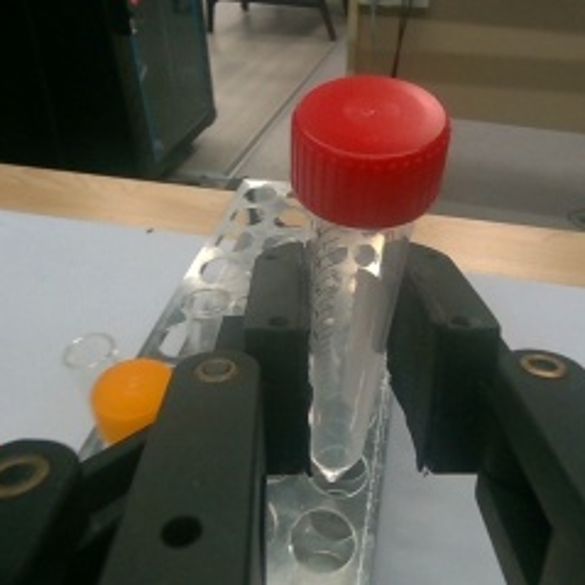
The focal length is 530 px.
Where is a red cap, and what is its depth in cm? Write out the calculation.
Location: (370, 121)
Opposite edges: (292, 151), (446, 151)
Apparent size = 446 - 292 = 154 px
Real size ≈ 1.8 cm
Depth = focal length · real size / apparent size = 530 · 1.8 / 154 = 6.2 cm
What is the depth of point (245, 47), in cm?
305.2
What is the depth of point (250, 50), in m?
3.00
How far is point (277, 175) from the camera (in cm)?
190.2
